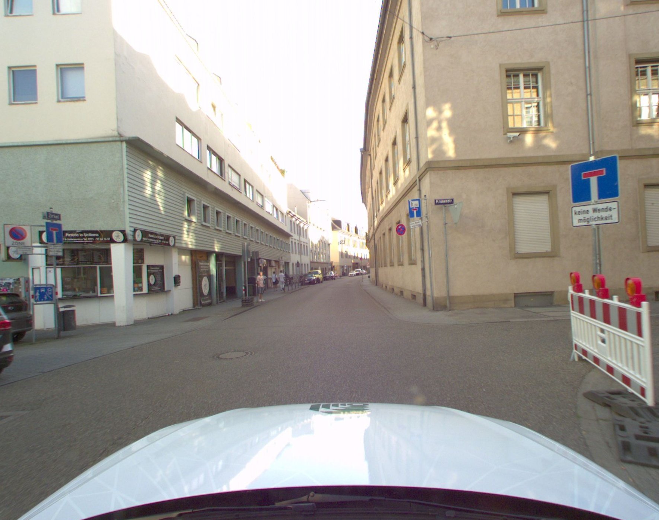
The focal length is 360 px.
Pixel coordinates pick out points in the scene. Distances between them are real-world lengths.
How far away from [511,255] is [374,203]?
73.8ft

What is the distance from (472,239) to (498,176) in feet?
7.51

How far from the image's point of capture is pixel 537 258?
12.1 meters

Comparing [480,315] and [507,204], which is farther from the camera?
[507,204]

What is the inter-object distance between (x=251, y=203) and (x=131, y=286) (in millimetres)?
18099

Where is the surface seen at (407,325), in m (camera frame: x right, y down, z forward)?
(2.02, 1.68, 9.25)

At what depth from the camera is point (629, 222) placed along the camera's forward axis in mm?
11790

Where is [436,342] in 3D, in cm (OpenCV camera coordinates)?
(205, 157, 690)

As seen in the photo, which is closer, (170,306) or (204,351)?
(204,351)

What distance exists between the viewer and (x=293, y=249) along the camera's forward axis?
169ft

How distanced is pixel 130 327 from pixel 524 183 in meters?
14.2

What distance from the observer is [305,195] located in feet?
214

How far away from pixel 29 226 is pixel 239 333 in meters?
6.65

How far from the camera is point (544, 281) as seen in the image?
12.1m

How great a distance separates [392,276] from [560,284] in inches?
407

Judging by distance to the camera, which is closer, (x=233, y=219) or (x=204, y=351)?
(x=204, y=351)

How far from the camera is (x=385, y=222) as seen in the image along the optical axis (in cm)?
2332

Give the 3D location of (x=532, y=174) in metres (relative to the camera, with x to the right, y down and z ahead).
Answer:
(6.87, -2.85, 12.19)

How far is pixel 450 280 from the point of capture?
479 inches

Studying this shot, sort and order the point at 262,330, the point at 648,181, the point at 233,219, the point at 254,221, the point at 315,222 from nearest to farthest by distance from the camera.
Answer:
the point at 262,330, the point at 648,181, the point at 233,219, the point at 254,221, the point at 315,222

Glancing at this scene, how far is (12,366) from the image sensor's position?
5.70 metres

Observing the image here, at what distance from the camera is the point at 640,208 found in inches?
464

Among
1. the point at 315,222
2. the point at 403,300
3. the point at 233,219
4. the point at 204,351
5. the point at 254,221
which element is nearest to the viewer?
the point at 204,351
